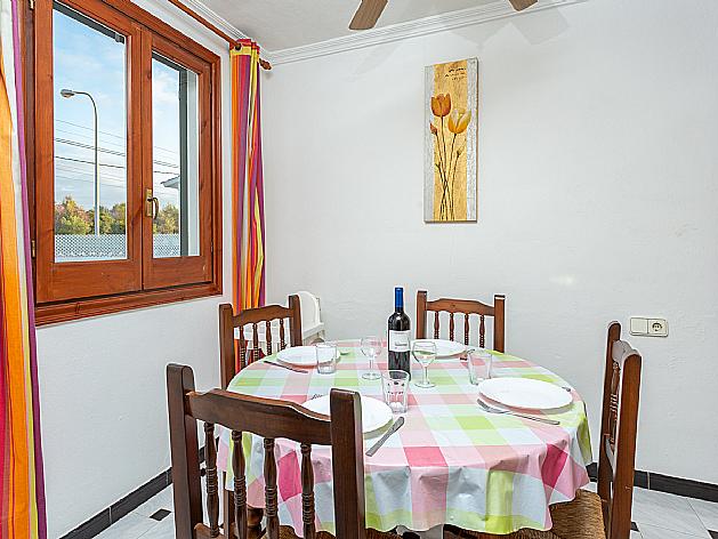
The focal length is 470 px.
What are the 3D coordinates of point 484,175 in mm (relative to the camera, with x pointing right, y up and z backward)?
(687, 515, -2566)

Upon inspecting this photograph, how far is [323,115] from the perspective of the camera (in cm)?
298

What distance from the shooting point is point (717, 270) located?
7.04ft

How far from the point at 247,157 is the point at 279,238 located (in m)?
0.58

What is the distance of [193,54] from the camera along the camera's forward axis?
8.52ft

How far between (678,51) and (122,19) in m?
2.55

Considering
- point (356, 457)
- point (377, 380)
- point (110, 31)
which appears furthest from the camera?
point (110, 31)

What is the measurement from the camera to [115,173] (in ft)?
7.12

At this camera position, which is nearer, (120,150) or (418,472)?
(418,472)

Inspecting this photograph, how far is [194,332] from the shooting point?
8.60 ft

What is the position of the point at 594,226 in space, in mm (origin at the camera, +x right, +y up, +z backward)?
(1184, 215, -2351)

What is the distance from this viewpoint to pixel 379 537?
1.30 meters

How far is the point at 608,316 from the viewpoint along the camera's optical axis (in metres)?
2.33

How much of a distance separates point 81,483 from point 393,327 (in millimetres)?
1493

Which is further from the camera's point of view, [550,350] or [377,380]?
[550,350]

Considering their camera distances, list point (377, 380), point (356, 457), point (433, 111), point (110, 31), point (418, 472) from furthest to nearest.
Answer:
point (433, 111), point (110, 31), point (377, 380), point (418, 472), point (356, 457)

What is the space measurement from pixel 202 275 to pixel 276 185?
81 cm

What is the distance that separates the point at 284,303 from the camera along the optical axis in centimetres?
315

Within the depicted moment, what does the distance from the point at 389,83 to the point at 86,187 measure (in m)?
1.71

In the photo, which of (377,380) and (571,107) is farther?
(571,107)

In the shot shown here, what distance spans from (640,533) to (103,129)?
2.89m

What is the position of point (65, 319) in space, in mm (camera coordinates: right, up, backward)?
(-1163, -197, -1894)

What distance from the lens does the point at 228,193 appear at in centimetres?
290
